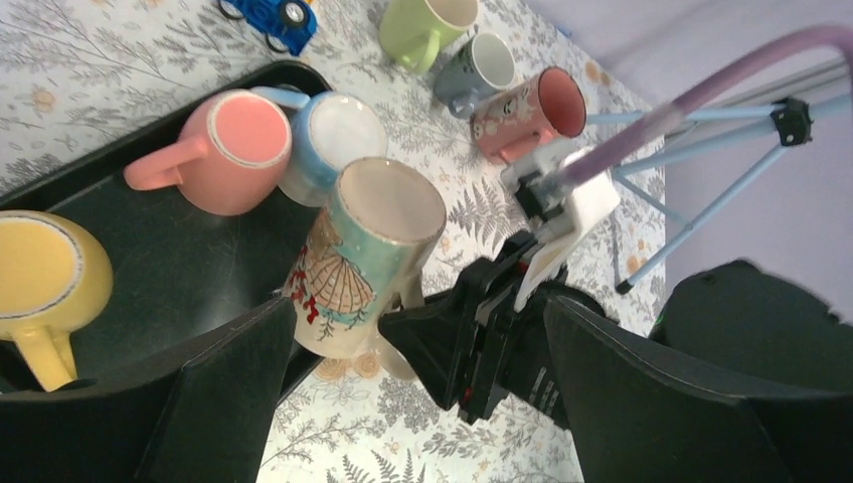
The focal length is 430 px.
**Question:** With y growing downward, would a filter keeping objects whose y is smaller than the y of the yellow mug at [54, 261] keep the pink mug at [537, 113]?
**Answer:** Yes.

**Question:** In a 180-degree rotated copy of this photo, is the gripper to the right of the pink mug at [537, 113]?
**Answer:** Yes.

**Question:** Moving the black tray at [202, 264] which way, left or right, would make it more off-centre in the picture?
**Answer:** Left.

**Question:** If a background remover erased everything farther away than the nearer of the yellow mug at [54, 261] and the pink mug at [537, 113], would the yellow mug at [54, 261] be erased?
**Answer:** No.

**Question:** Would a camera move just long enough to touch the yellow mug at [54, 261] be too short to touch the pink mug at [537, 113]?
**Answer:** Yes.

